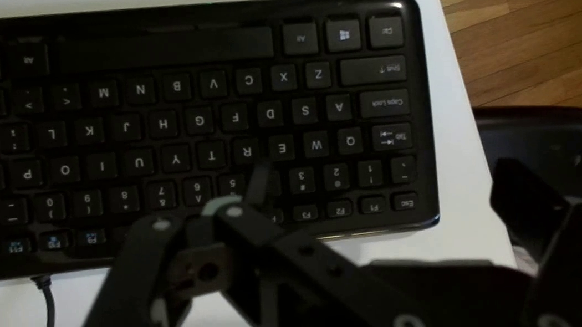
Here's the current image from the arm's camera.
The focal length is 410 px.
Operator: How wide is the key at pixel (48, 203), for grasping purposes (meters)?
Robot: Around 0.015 metres.
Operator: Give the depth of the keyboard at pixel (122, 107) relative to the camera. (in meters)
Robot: Around 0.216 metres.
